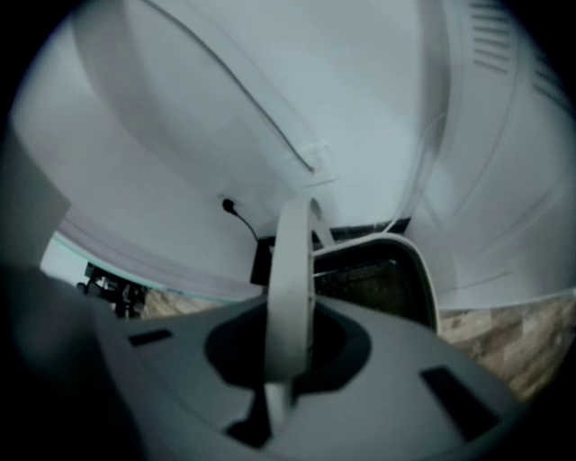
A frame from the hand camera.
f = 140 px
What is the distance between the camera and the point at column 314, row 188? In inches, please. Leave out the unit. 12.4
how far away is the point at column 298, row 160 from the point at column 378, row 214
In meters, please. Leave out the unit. 0.283
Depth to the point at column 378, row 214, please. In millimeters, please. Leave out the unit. 361
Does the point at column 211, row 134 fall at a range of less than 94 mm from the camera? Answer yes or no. No
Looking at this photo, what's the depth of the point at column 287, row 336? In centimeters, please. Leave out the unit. 7.3
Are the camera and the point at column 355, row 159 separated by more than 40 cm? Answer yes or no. No
